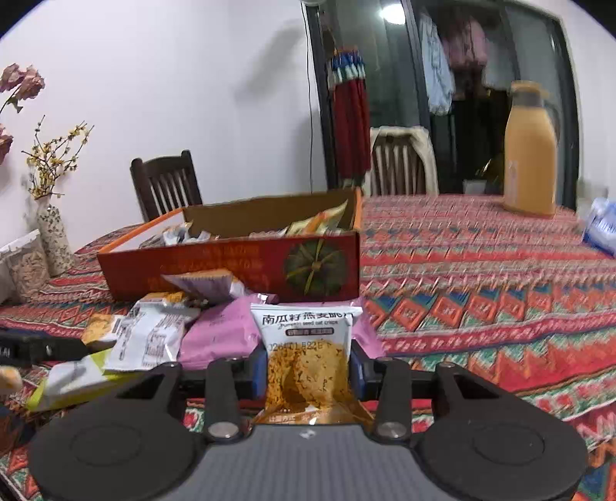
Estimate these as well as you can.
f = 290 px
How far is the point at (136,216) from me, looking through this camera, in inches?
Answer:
35.6 in
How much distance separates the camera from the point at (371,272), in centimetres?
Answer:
32.0 cm
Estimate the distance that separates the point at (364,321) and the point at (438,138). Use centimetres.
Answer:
335.4 cm
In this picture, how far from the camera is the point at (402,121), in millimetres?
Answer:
1788 mm
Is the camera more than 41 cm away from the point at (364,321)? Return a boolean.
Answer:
false
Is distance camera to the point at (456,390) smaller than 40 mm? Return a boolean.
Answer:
false
